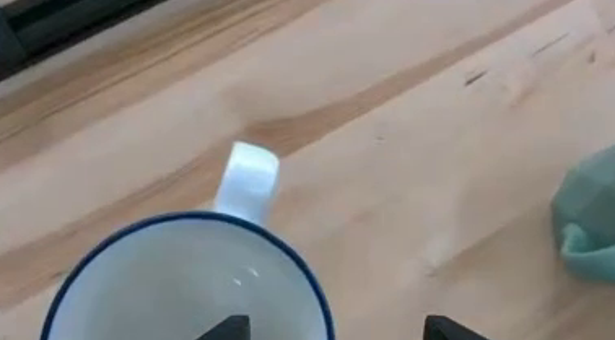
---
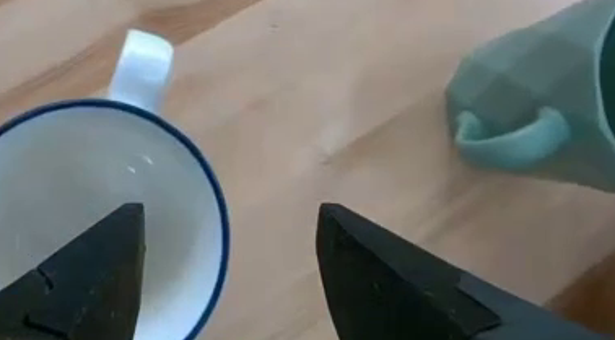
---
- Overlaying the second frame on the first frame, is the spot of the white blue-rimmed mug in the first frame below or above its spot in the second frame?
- Below
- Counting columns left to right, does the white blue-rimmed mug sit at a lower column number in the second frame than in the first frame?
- Yes
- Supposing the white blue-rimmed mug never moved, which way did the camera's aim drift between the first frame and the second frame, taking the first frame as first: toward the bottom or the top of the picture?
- The bottom
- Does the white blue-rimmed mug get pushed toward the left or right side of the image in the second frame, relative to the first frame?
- Left
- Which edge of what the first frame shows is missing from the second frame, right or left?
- Left
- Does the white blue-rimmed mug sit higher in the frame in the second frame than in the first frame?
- Yes
